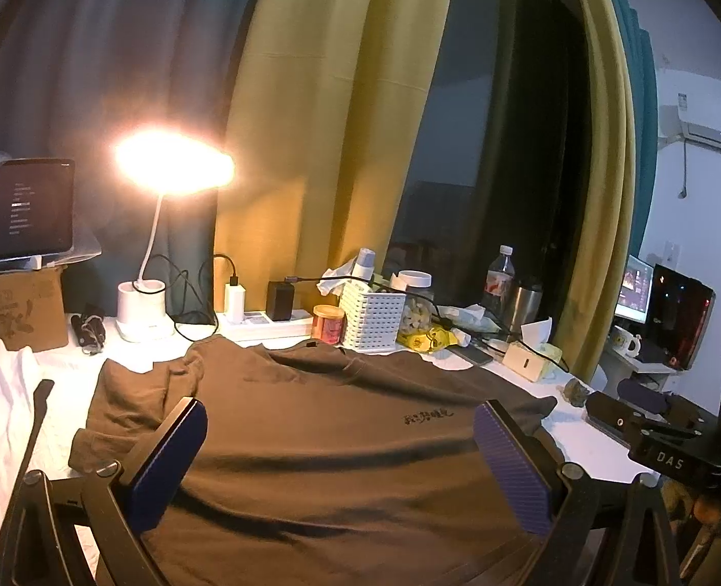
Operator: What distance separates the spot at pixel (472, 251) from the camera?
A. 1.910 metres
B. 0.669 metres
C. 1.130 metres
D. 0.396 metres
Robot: C
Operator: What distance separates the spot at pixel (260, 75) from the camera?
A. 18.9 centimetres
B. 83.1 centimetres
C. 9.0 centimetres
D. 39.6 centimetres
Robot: D
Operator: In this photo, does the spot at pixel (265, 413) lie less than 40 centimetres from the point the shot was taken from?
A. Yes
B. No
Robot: A
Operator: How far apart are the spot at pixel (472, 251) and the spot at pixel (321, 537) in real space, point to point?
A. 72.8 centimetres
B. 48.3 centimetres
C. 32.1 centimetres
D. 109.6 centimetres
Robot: D
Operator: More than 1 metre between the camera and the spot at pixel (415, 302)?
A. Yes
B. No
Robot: B
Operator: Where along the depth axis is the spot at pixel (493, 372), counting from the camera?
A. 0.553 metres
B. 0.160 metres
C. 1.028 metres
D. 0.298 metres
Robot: A
